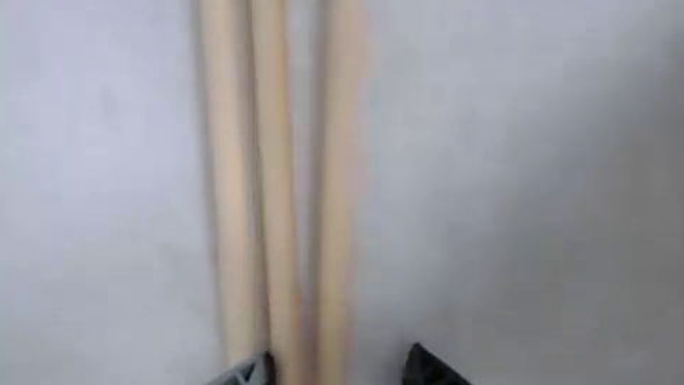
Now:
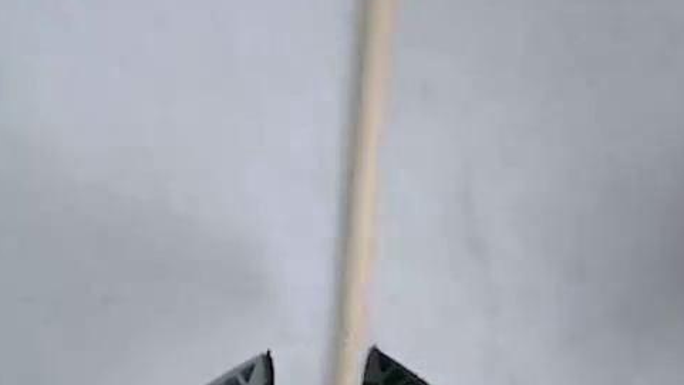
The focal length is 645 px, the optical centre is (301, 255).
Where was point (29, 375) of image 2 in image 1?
out of view
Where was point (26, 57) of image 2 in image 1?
out of view
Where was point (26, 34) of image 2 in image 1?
out of view
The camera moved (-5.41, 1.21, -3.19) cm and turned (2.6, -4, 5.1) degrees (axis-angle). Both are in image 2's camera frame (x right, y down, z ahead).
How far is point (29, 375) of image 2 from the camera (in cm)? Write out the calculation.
Same point in image 1: out of view, so can't triangulate
Estimated depth ≈ 17.9 cm
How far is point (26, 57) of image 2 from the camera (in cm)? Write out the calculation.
Same point in image 1: out of view, so can't triangulate
Estimated depth ≈ 15.7 cm
